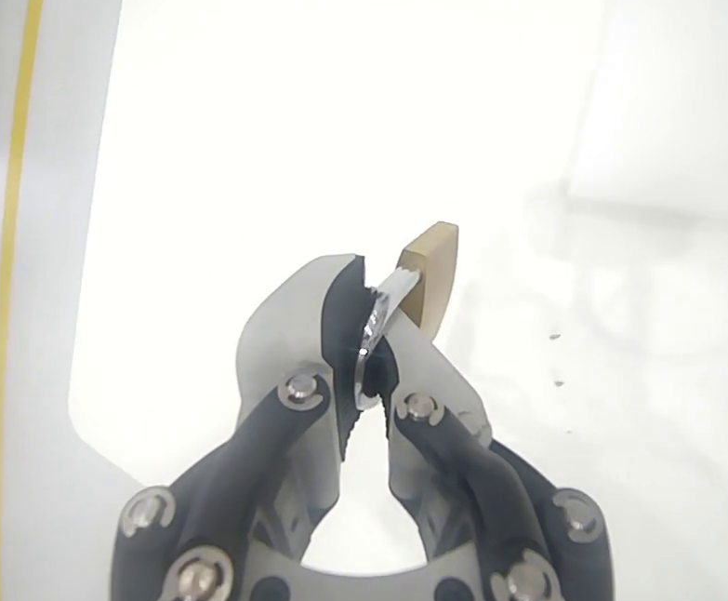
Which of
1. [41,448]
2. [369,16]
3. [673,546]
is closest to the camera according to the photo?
[673,546]

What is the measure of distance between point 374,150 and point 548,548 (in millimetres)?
213

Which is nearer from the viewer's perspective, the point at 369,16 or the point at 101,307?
the point at 369,16

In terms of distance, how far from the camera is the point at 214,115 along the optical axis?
11.24 inches

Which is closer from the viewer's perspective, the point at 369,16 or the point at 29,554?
the point at 369,16

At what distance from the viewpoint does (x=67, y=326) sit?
1.53 m

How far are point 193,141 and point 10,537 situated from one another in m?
2.48

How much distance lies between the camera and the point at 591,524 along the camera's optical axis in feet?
0.24

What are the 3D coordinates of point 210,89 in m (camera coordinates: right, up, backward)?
(-0.100, 0.137, -0.285)

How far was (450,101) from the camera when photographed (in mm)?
223

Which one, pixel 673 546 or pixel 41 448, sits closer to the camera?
pixel 673 546

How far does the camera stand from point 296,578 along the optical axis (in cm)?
6.7

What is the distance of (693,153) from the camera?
182 millimetres

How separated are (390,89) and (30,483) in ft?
7.34

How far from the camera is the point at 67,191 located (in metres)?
1.44

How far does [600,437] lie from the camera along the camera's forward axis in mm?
214

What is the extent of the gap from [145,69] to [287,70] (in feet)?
0.40

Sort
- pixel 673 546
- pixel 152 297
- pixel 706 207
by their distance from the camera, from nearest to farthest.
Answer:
pixel 706 207 < pixel 673 546 < pixel 152 297

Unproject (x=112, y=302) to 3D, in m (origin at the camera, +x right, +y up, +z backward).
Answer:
(-0.197, -0.002, -0.347)

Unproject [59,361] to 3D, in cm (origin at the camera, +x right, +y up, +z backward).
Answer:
(-109.7, -21.9, -157.7)

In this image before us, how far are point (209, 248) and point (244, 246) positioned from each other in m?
0.03

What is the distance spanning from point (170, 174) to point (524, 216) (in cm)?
23.7

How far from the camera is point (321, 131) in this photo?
0.837 feet
